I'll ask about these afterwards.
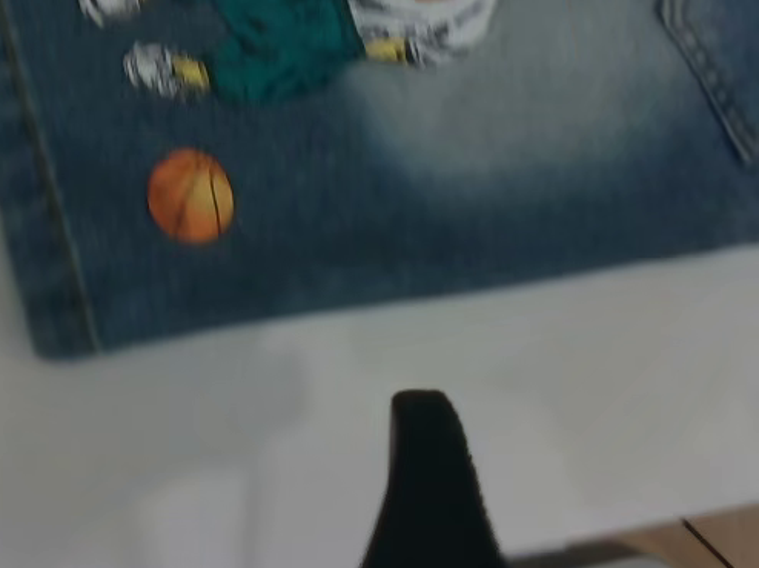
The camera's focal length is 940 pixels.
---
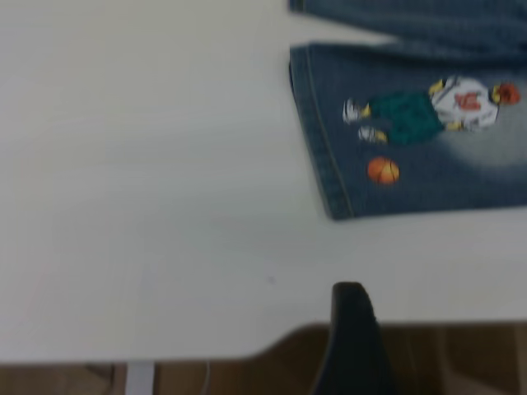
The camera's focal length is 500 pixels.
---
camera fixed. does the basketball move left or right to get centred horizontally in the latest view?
left
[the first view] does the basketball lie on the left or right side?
left
